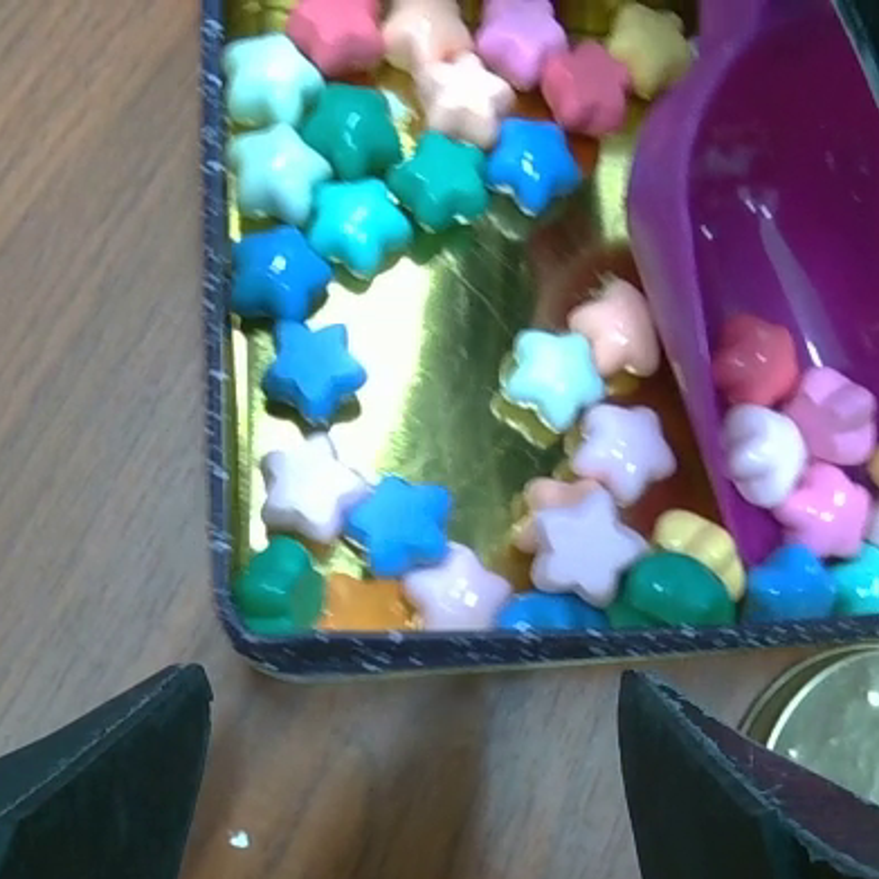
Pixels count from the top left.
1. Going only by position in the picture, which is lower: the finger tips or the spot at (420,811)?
the spot at (420,811)
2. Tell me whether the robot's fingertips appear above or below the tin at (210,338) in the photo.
below
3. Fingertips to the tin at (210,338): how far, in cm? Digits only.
9.0
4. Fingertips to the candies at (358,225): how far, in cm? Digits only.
11.2
